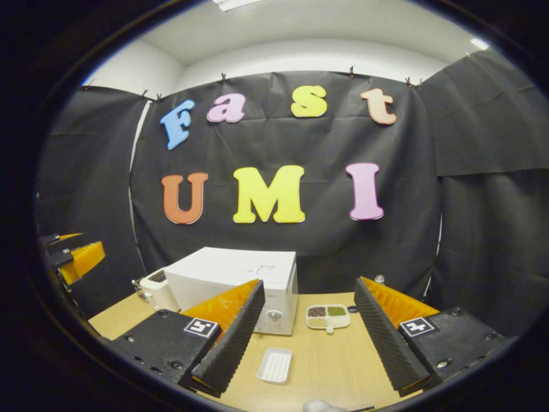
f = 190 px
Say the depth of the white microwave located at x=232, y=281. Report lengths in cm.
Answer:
Roughly 45.3 centimetres.
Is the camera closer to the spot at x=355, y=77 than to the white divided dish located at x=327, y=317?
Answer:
No.
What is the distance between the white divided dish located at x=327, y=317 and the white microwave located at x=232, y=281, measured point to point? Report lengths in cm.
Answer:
Roughly 36.8 centimetres.
